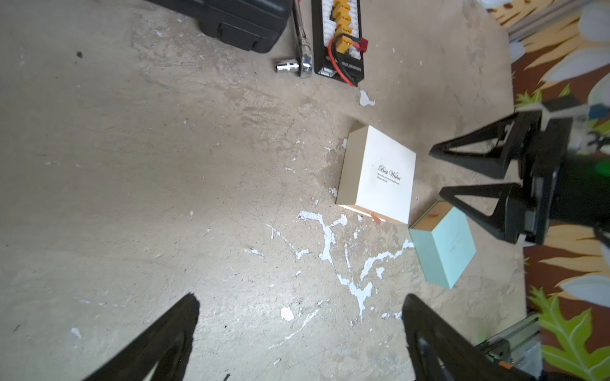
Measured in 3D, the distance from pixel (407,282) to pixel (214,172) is 30.5cm.
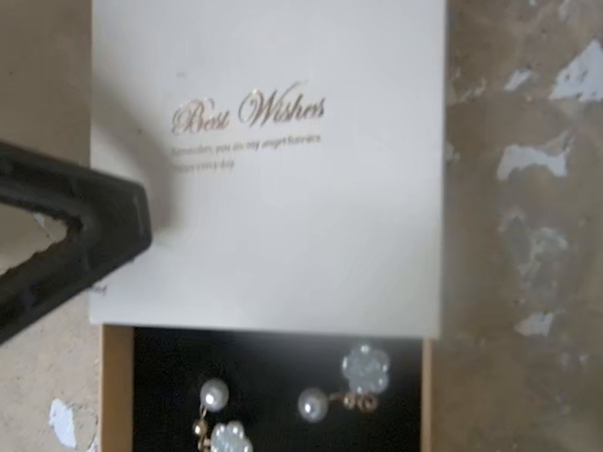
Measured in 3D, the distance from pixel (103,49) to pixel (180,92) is 2.7cm.
